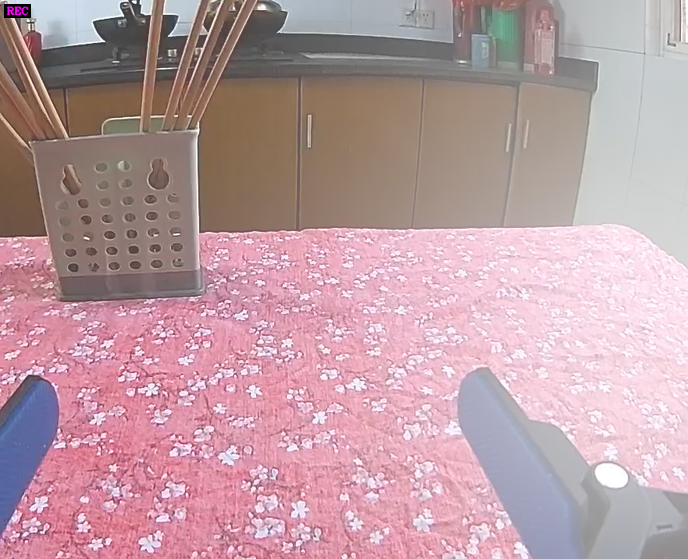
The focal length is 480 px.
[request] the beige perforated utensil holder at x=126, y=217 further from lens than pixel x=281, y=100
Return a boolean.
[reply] False
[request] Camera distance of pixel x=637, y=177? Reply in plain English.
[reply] About 147.3 cm.
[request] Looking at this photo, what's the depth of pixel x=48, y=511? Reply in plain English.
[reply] It's about 18.5 cm away.
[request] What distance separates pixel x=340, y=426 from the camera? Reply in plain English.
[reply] Estimated at 27.3 cm.
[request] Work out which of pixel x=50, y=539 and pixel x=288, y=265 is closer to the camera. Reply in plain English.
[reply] Pixel x=50, y=539 is in front.
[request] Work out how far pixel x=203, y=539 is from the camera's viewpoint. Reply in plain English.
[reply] I'd estimate 19.4 cm.
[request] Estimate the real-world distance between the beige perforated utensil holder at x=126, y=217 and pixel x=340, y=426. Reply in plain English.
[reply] Around 22.7 cm.
